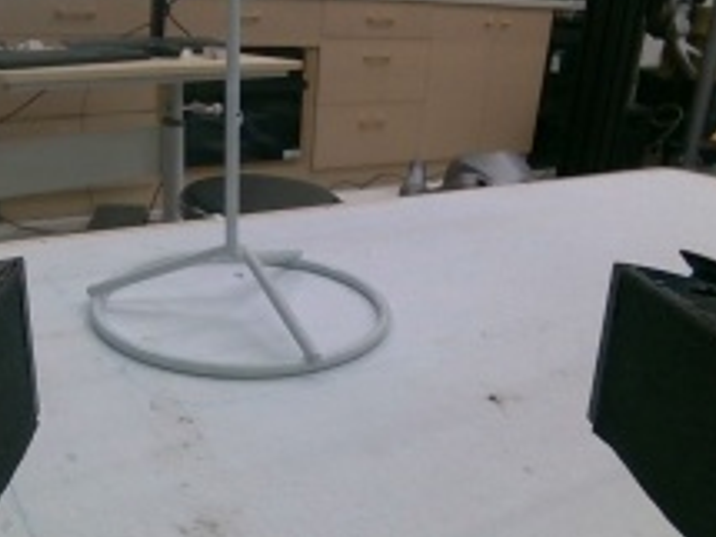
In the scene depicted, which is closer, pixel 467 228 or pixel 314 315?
pixel 314 315

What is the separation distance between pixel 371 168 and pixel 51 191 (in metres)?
1.293

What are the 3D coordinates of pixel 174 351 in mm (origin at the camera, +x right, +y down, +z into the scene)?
(-77, 35, 294)

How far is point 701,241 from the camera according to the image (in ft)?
1.690

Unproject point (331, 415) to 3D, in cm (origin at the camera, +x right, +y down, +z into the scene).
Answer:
(-1.0, 5.2, 26.0)

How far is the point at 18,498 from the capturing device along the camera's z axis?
19.8 centimetres

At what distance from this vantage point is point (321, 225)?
0.482 m

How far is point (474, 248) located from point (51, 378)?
0.905ft

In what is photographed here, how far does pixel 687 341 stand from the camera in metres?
0.089

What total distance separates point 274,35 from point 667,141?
5.603ft

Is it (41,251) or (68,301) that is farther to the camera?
(41,251)

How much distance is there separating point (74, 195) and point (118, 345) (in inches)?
89.51

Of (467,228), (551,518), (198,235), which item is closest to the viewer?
(551,518)

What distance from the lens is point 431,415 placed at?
0.877 feet

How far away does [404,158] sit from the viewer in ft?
10.219

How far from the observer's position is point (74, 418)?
240 millimetres

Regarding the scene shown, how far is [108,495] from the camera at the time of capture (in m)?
0.205

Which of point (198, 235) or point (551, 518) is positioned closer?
point (551, 518)

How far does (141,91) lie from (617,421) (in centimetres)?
262.7

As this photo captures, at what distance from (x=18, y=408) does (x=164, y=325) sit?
0.783 ft

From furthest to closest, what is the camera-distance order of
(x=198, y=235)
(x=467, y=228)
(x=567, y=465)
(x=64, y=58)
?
(x=64, y=58) > (x=467, y=228) > (x=198, y=235) > (x=567, y=465)

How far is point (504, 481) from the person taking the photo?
0.771 ft

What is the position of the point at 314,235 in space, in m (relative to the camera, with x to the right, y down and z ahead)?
(-0.029, -0.021, 0.460)
